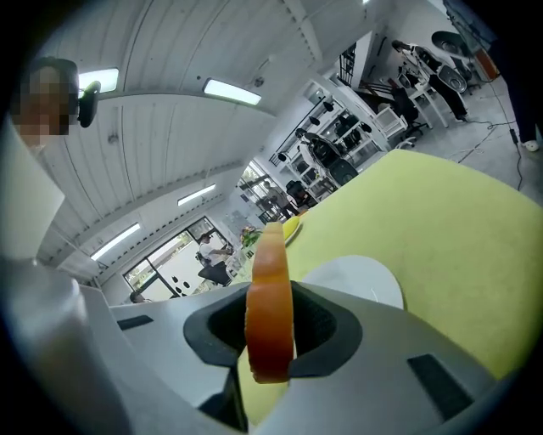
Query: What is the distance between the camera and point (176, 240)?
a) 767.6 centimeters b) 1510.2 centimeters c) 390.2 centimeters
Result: c
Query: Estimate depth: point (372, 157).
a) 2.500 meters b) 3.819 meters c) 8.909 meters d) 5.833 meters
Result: a
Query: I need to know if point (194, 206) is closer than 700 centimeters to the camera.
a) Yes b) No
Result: a
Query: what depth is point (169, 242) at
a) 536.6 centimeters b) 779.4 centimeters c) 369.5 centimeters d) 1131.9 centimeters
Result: c
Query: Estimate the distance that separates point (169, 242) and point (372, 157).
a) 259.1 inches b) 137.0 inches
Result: a
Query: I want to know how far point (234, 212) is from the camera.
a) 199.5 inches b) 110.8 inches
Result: a
